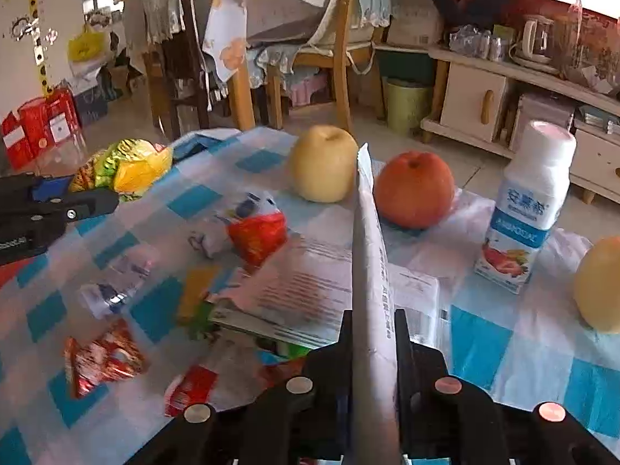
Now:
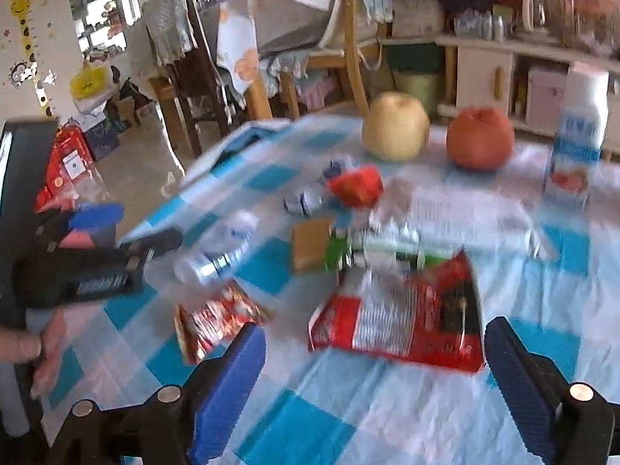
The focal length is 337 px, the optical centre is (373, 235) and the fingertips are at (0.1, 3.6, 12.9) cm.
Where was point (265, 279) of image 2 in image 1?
[151, 323]
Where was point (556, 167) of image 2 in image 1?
[490, 244]
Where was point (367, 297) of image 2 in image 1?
[223, 377]
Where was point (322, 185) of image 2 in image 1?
[225, 227]
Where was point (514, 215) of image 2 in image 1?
[422, 300]
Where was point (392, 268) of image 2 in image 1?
[254, 350]
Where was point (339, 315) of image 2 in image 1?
[195, 388]
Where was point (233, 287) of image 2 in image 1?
[117, 330]
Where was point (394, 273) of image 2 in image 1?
[254, 356]
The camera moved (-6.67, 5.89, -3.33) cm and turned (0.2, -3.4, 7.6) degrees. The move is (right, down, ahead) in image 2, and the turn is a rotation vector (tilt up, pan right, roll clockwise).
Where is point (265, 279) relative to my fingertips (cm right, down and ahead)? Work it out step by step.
In image 1: (151, 323)
Lens distortion: too large to triangulate
Estimated depth ~ 26.8 cm
Right of the camera ~ -9.0 cm
Down from the camera ~ 3.6 cm
Offset = (right, down, depth) - fingertips = (-9.0, 3.6, 26.8) - (0.1, 3.6, 12.9) = (-9.1, 0.0, 13.9) cm
If I closed now, would that point be between the fingertips? no
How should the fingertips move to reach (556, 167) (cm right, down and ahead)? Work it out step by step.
In image 1: (490, 244)
Lens distortion: too large to triangulate
Estimated depth ~ 28.6 cm
Right of the camera ~ 17.6 cm
Down from the camera ~ -6.5 cm
Offset = (right, down, depth) - fingertips = (17.6, -6.5, 28.6) - (0.1, 3.6, 12.9) = (17.5, -10.1, 15.7) cm
If I closed now, would that point be between the fingertips? no
